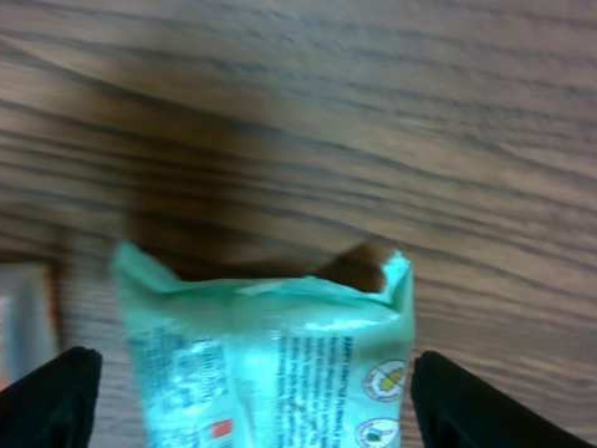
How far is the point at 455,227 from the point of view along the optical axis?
13.0 centimetres

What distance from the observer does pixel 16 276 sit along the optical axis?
99 mm

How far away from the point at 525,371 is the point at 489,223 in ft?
0.188

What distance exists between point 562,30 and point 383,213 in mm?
71

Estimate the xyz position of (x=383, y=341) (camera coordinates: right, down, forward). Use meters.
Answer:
(0.020, 0.028, 0.098)

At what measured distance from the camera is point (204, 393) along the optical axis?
0.101 meters

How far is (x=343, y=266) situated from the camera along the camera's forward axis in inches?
4.97

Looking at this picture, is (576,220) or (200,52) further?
(576,220)

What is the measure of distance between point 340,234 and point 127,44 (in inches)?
3.12

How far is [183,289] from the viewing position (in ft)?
0.340

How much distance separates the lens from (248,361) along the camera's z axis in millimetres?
100

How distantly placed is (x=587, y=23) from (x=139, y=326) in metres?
0.149

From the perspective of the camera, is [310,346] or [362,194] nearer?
[310,346]

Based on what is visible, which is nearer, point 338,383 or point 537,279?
point 338,383

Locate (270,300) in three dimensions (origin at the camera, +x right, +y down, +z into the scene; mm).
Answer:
(-7, 19, 100)

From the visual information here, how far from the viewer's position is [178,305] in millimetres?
98

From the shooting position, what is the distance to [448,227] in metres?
0.129
